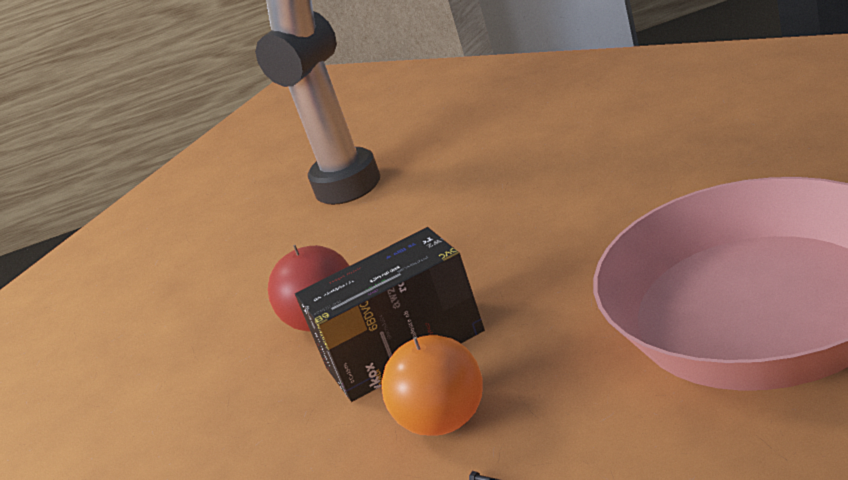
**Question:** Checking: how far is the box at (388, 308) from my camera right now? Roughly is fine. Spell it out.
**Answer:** Eighty-three centimetres

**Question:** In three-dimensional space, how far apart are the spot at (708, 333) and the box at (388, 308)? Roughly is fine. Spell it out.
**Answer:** Twenty-five centimetres

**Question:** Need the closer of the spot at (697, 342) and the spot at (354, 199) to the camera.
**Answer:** The spot at (697, 342)

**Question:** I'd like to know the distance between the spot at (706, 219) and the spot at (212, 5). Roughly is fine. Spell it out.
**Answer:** Two hundred fifty-one centimetres

